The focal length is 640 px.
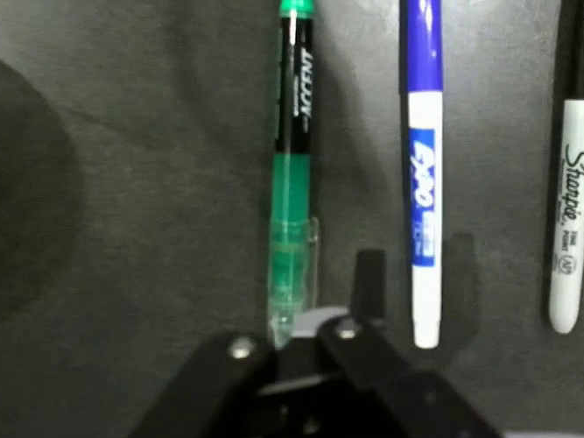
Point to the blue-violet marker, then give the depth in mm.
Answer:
(426, 147), 202 mm

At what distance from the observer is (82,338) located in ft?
0.73

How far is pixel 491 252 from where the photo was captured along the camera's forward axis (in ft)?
0.74

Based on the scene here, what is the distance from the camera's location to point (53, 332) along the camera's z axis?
22.3 centimetres

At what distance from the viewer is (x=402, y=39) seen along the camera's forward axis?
209 millimetres

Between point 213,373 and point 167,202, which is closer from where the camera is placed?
point 213,373

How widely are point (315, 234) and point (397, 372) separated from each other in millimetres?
118

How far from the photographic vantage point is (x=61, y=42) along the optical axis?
0.21 meters

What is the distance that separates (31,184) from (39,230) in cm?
1.5

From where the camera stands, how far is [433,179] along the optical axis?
20.5cm

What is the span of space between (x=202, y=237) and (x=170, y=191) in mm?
18

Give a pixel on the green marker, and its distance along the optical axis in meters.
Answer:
(291, 165), 0.205 meters

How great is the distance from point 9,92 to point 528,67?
0.542 ft

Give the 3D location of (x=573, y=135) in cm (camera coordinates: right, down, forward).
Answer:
(9.5, -2.9, 20.7)

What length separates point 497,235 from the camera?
0.22m

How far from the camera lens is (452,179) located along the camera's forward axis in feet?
0.72

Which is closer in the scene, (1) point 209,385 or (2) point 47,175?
(1) point 209,385

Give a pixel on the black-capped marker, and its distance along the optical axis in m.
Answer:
(580,140), 0.207 m

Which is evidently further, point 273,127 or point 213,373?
point 273,127

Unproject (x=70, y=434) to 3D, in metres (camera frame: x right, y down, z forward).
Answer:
(-0.073, 0.072, 0.230)
